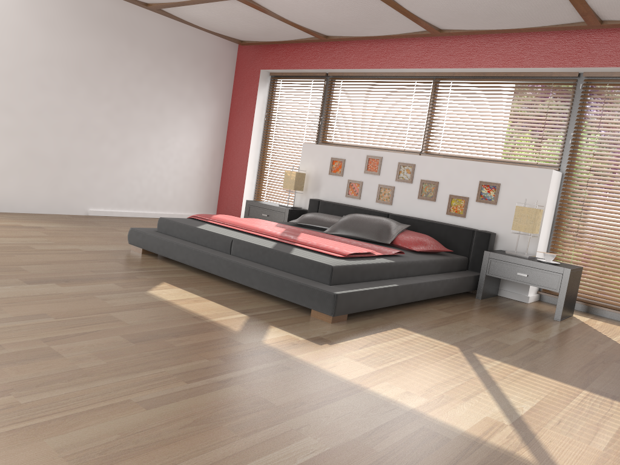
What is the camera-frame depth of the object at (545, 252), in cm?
439.5
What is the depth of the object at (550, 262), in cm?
441.3
